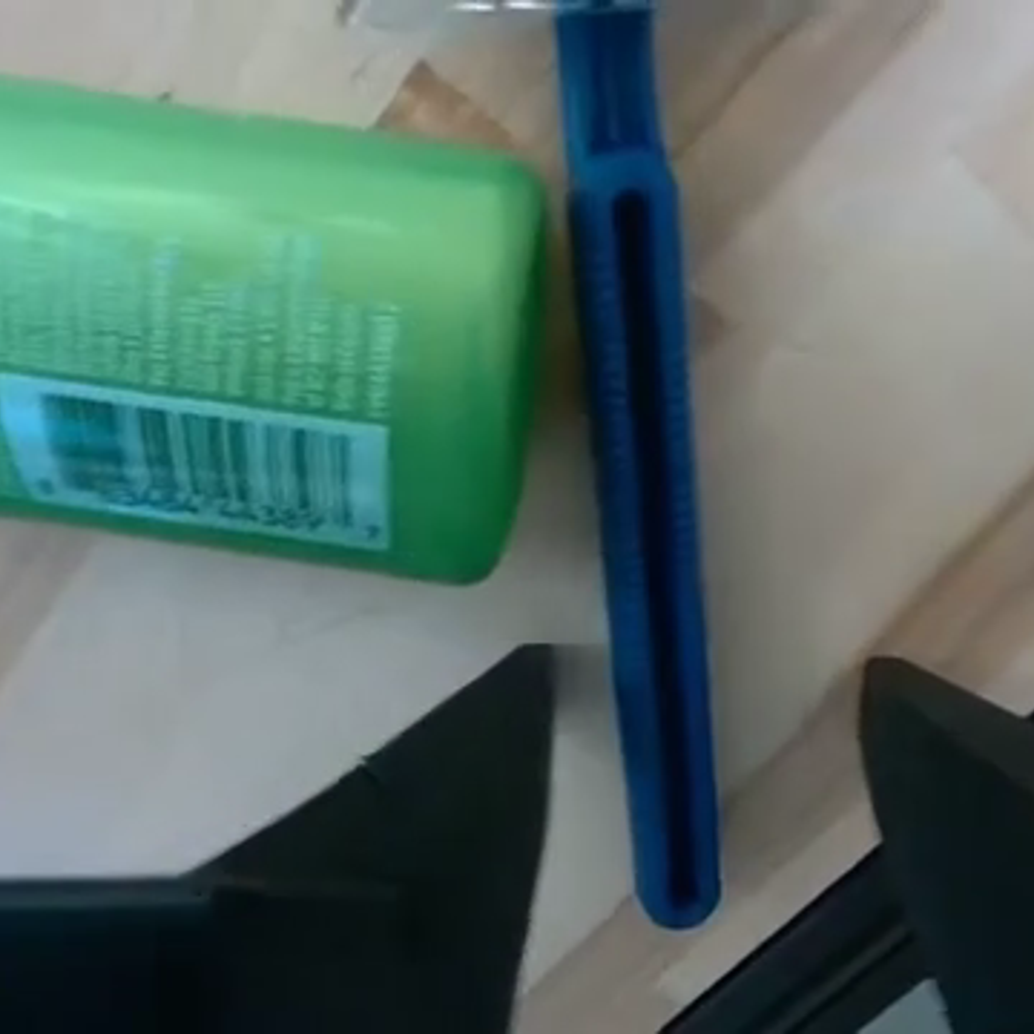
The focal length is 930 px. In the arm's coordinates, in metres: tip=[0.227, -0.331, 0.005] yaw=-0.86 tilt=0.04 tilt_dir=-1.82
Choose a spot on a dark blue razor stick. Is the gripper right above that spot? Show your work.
Dark blue razor stick: at (644, 518)
Where the gripper would land: (708, 688)
Error right in the picture: about -0.008 m
Error up in the picture: about 0.026 m
Picture right, in the arm's axes = (cos(yaw), sin(yaw)) = (cos(-0.86), sin(-0.86)) = (0.652, -0.758)
Picture up, in the arm's axes = (-sin(yaw), cos(yaw)) = (0.758, 0.652)
Move = error right * picture right + error up * picture up = -0.008 * (0.652, -0.758) + 0.026 * (0.758, 0.652) = (0.014, 0.023) m
Goal = tip + move = (0.227, -0.331) + (0.014, 0.023) = (0.241, -0.308) m
Length of the move = sqrt(0.014^2 + 0.023^2) = 0.027 m
Lined up (within 0.02 m)? 0.027 >= 0.02, so no
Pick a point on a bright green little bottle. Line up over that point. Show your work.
Bright green little bottle: at (99, 317)
Where the gripper would land: (708, 688)
Error right in the picture: about -0.050 m
Error up in the picture: about 0.048 m
Picture right, in the arm's axes = (cos(yaw), sin(yaw)) = (cos(-0.86), sin(-0.86)) = (0.652, -0.758)
Picture up, in the arm's axes = (-sin(yaw), cos(yaw)) = (0.758, 0.652)
Move = error right * picture right + error up * picture up = -0.050 * (0.652, -0.758) + 0.048 * (0.758, 0.652) = (0.004, 0.069) m
Goal = tip + move = (0.227, -0.331) + (0.004, 0.069) = (0.231, -0.262) m
Length of the move = sqrt(0.004^2 + 0.069^2) = 0.069 m
Lined up to begin with (within 0.02 m)? 0.069 >= 0.02, so no
